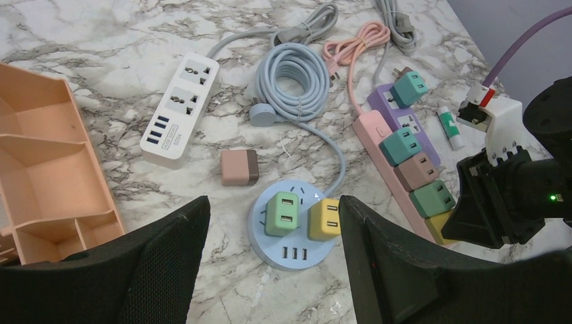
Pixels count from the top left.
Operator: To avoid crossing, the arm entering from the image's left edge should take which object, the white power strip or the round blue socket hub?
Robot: the white power strip
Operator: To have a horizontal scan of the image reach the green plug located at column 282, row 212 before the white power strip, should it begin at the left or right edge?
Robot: right
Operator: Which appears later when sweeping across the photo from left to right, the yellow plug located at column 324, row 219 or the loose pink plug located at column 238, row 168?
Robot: the yellow plug
